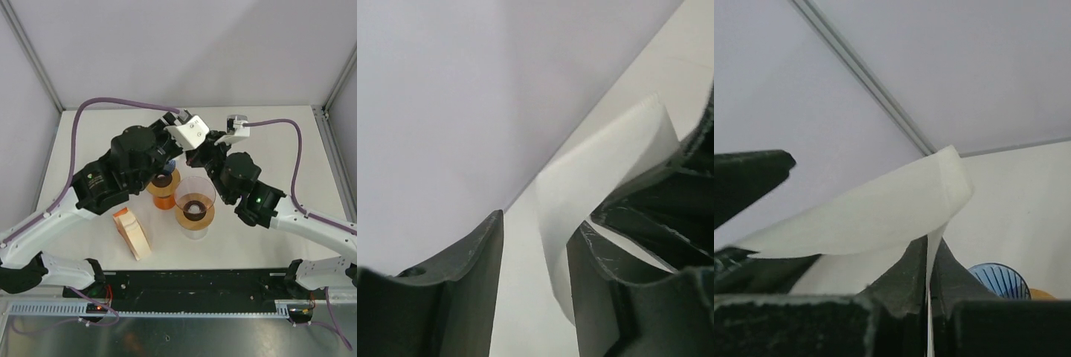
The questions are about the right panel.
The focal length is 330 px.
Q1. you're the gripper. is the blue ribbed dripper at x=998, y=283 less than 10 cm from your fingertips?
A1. no

